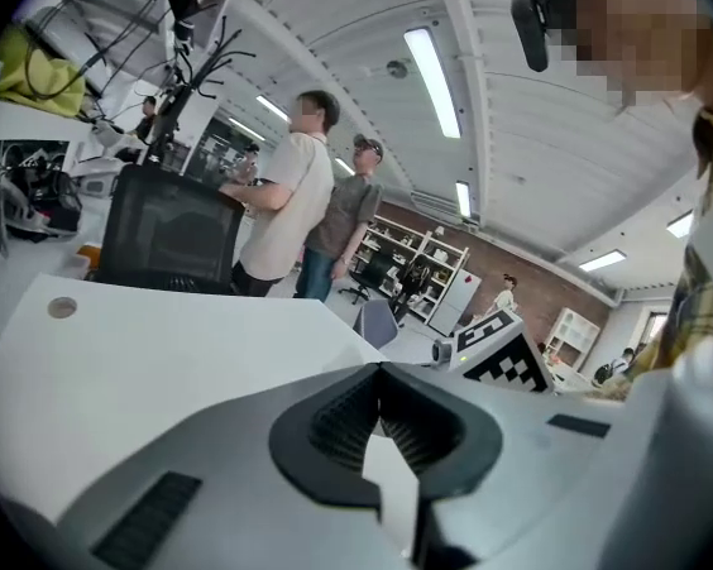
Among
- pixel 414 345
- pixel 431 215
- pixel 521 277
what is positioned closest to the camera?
pixel 414 345

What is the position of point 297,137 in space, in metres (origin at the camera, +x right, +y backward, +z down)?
(-0.226, -0.573, -0.534)

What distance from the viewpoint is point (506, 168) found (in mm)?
1842

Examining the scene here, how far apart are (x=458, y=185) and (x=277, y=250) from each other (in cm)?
285.2

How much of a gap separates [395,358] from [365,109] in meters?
3.54

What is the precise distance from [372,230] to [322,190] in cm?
438.6

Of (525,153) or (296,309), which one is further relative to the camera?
(525,153)

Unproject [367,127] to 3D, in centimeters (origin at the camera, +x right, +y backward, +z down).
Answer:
(12.6, -246.5, -251.3)

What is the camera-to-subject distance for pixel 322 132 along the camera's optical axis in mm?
721

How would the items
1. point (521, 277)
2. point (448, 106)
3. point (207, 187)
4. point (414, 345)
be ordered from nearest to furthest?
point (207, 187), point (448, 106), point (414, 345), point (521, 277)

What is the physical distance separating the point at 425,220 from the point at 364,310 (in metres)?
4.40

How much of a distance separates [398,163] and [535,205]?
2664 mm

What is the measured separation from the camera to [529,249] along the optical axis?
321.8 centimetres

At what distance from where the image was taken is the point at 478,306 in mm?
3837

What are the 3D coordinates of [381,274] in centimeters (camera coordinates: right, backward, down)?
(44.4, -341.2, -18.1)

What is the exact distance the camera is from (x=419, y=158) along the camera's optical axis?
9.423 feet

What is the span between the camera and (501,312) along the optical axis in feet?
0.49

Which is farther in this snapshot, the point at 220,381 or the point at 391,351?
the point at 391,351

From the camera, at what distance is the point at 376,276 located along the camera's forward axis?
11.302 ft

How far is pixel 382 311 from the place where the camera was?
1.00 meters

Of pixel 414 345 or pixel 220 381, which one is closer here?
pixel 220 381

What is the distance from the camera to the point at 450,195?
3508 mm

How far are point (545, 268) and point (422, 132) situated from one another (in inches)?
151.55
